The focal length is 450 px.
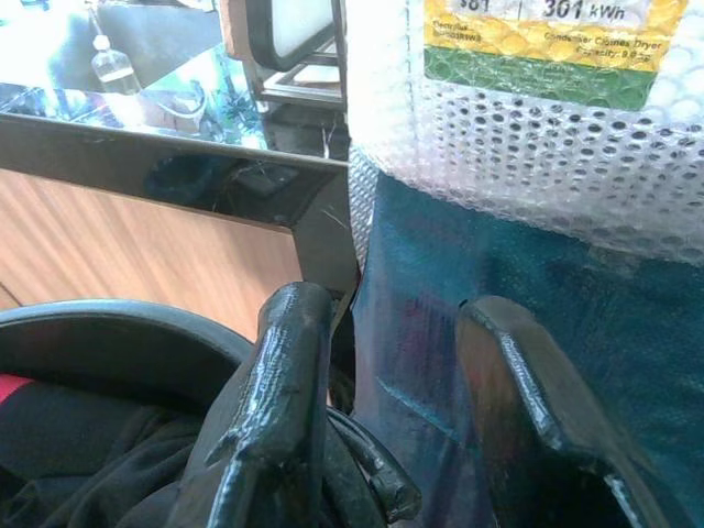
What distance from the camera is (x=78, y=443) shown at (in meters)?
0.18

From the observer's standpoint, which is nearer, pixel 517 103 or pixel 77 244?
pixel 517 103

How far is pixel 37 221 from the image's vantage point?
2.597 ft

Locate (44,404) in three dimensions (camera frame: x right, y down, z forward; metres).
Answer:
(-0.130, 0.059, 0.187)

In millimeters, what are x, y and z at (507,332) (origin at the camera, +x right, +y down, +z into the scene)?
(26, 12, 77)

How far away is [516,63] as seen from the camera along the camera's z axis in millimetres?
161

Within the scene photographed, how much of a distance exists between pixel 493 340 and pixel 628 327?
0.620ft

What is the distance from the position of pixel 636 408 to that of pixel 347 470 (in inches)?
8.41

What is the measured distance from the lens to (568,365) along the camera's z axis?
69mm

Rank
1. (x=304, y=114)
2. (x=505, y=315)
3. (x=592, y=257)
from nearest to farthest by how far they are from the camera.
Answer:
(x=505, y=315)
(x=592, y=257)
(x=304, y=114)

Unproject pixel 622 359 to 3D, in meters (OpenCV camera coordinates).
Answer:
(0.145, 0.052, 0.238)

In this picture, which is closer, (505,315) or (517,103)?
(505,315)

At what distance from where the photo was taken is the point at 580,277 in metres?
0.22

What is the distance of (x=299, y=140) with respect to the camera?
1.400ft

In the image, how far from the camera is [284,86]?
477mm

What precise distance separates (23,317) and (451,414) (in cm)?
28.1

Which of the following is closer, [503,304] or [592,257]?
[503,304]

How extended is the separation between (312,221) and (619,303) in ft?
1.00

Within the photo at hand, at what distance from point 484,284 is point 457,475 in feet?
0.66

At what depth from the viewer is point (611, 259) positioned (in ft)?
0.68

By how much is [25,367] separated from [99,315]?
5.0 centimetres

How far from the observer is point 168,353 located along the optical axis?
17.7 centimetres

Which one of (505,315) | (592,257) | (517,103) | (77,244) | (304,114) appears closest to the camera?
(505,315)
